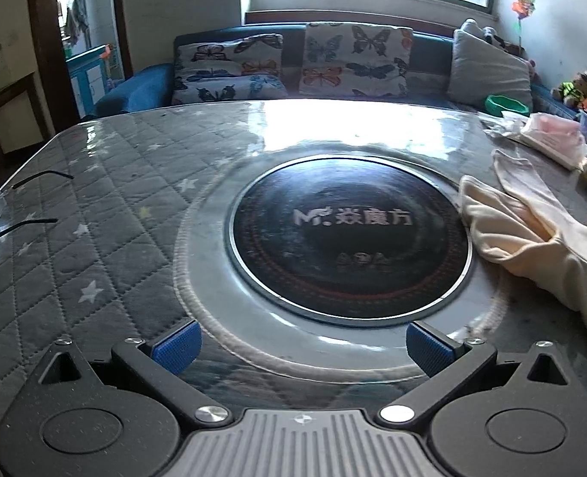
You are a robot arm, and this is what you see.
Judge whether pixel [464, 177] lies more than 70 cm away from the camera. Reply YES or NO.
NO
